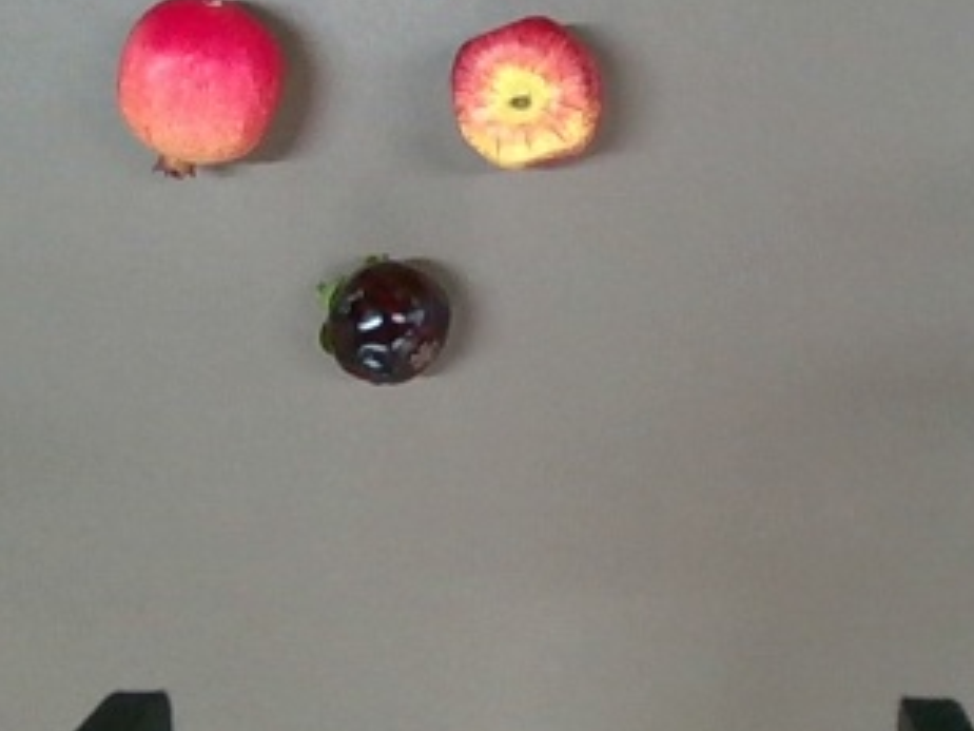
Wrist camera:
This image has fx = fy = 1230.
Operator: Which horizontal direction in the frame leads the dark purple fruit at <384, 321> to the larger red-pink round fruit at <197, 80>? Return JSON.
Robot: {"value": "left"}
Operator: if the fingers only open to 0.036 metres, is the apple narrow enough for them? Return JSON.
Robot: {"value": false}
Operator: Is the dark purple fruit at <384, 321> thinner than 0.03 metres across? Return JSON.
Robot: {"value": false}
